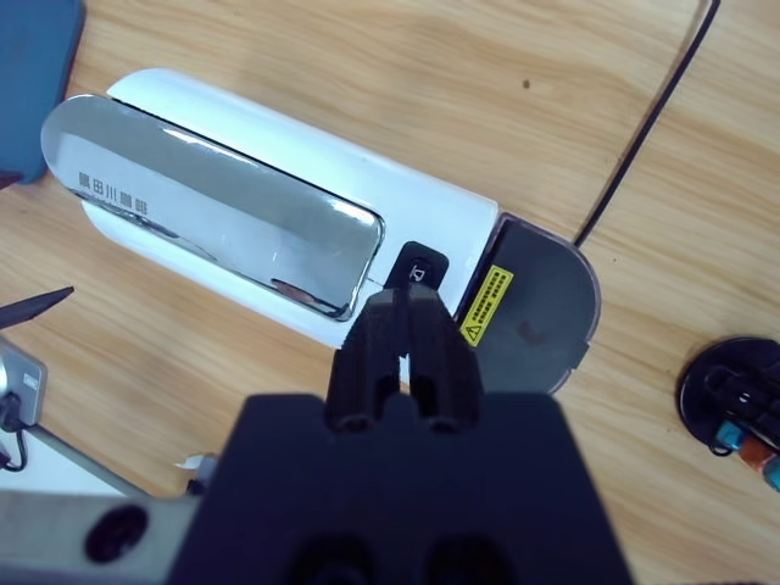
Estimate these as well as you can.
Am I right that the long mirrored chrome lid is wider than 100 millimetres? Write 1 for yes and 0 for no.
0
